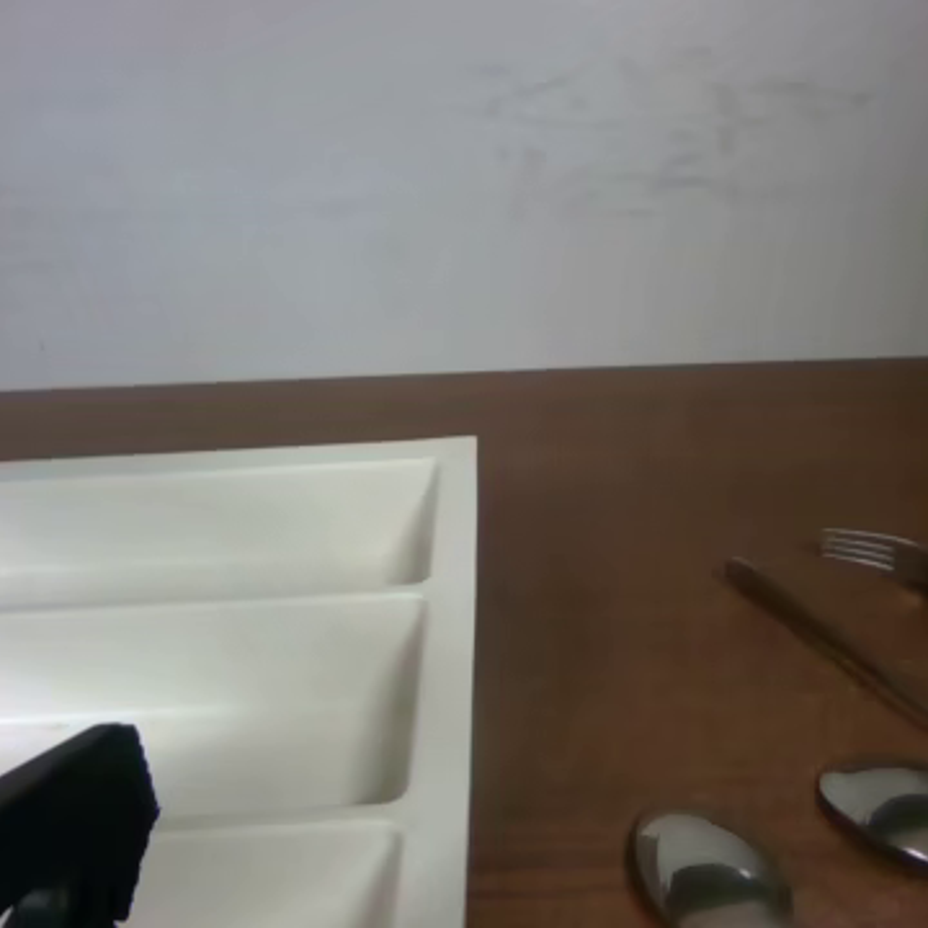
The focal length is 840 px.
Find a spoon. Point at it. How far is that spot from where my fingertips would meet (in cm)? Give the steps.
Where the fingertips would meet: pixel (537, 768), depth ≈ 9.5 cm
Spoon: pixel (715, 885), depth ≈ 26.4 cm
Ahead = object depth − fingertip depth = 26.4 − 9.5 = 16.9 cm
Right of the fingertips ≈ 5.6 cm
Down from the fingertips ≈ 10.0 cm
Straight-line distance = √(ahead² + right² + down²) = √(16.9² + 5.6² + 10.0²) = 20.4 cm
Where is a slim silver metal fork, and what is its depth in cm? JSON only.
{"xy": [882, 552], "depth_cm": 41.0}
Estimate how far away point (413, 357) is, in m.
0.621
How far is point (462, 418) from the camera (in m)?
0.553
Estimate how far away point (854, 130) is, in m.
0.541
